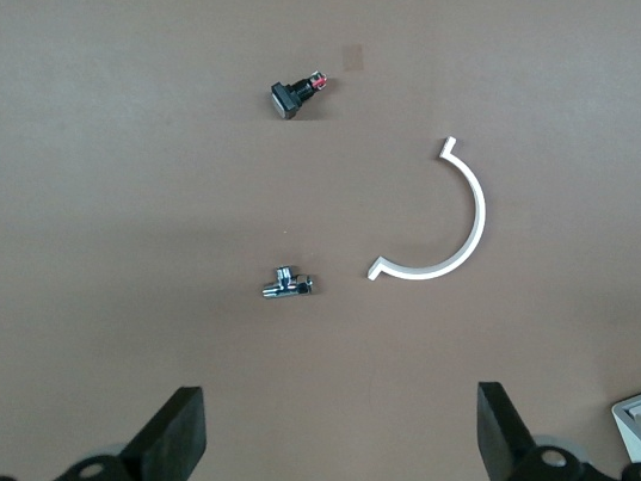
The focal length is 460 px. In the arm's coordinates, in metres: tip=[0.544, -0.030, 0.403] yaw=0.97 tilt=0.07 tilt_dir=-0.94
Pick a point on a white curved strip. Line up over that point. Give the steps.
White curved strip: at (383, 265)
Spot straight below the gripper: (372, 219)
Gap right in the picture ≈ 0.013 m
Gap up in the picture ≈ -0.055 m
Picture right, in the arm's axes = (cos(yaw), sin(yaw)) = (cos(0.97), sin(0.97)) = (0.565, 0.825)
Picture up, in the arm's axes = (-sin(yaw), cos(yaw)) = (-0.825, 0.565)
Move = gap right × picture right + gap up × picture up = 0.013 × (0.565, 0.825) + (-0.055) × (-0.825, 0.565) = (0.053, -0.020) m
Goal = tip + move = (0.544, -0.030) + (0.053, -0.020) = (0.597, -0.050) m
Distance to move = √(0.053² + (-0.020)²) = 0.057 m
Lined up to begin with (within 0.02 m)? 0.057 ≥ 0.02, so no
